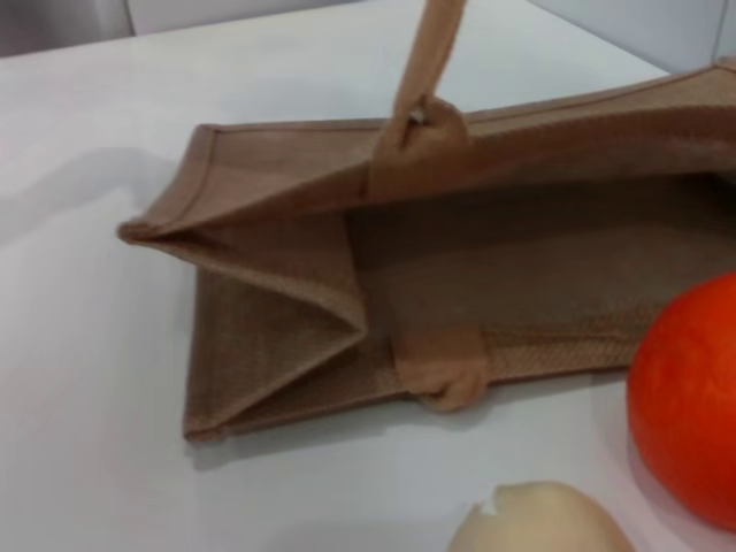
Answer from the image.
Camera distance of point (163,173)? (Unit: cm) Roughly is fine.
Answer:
about 46 centimeters
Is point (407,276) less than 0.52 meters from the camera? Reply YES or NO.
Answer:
YES
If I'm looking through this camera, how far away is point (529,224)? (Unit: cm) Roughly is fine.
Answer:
about 39 centimeters
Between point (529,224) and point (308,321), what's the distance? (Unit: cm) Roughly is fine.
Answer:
about 14 centimeters
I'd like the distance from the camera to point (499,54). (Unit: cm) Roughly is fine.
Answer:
about 59 centimeters
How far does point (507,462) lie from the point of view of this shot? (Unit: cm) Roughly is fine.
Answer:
about 27 centimeters
